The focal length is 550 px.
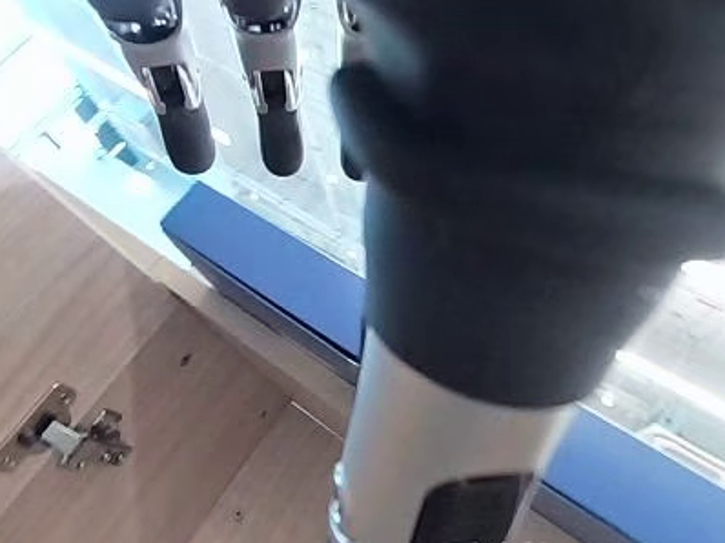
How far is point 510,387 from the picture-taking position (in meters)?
0.073

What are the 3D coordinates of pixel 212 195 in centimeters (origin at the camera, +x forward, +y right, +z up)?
(30.5, -8.4, 4.2)

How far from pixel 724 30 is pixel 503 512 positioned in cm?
8.2

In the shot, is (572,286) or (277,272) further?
(277,272)

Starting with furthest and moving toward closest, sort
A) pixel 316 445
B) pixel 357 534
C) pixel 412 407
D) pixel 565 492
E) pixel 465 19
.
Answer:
pixel 316 445, pixel 565 492, pixel 357 534, pixel 412 407, pixel 465 19

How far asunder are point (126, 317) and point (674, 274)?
1.091ft

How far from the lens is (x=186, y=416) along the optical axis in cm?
46.5

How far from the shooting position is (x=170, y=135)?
152 millimetres

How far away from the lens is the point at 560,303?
64 mm

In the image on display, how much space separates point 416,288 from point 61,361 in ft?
1.014

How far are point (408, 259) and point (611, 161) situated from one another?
0.077 ft

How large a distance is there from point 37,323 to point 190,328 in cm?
12.0

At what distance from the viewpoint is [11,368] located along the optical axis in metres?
0.292

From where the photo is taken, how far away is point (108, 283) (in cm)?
31.8

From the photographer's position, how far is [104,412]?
36.0cm

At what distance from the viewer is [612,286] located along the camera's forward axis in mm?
62

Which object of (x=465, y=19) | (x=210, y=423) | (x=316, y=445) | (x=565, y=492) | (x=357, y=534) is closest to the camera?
(x=465, y=19)

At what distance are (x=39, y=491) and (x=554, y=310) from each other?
382mm

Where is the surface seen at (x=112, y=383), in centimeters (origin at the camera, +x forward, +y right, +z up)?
(35.4, -16.2, -7.2)

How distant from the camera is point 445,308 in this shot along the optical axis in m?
0.067

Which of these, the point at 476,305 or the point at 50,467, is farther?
the point at 50,467

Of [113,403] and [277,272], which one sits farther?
[113,403]

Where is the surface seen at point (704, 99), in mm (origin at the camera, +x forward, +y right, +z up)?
(49, 29, 15)
